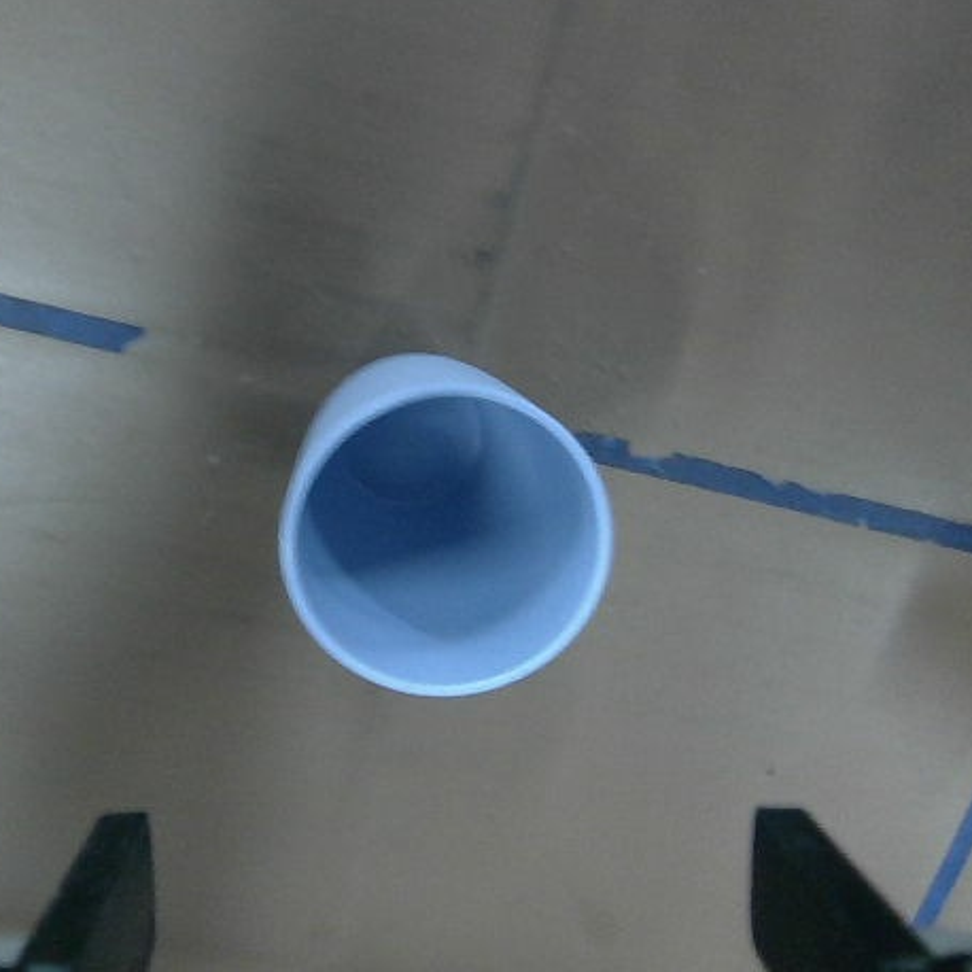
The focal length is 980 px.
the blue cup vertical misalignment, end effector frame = 2.3 cm up
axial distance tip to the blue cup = 17.5 cm
